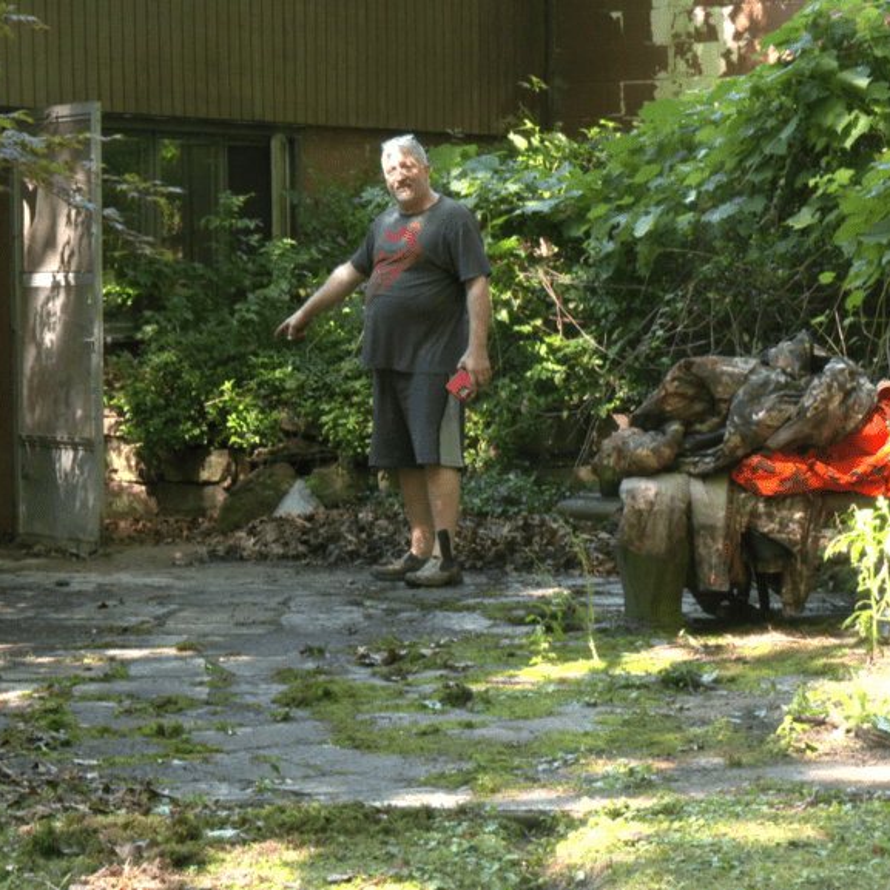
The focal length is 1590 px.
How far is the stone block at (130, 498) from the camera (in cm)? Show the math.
Edges: (103, 505), (157, 505)
True span ~ 38.3 cm
Span in pixels = 157 - 103 = 54 px
Distance from the camera = focal length * true span / span in pixels = 1590 * 38.3 / 54 = 1127.7 cm
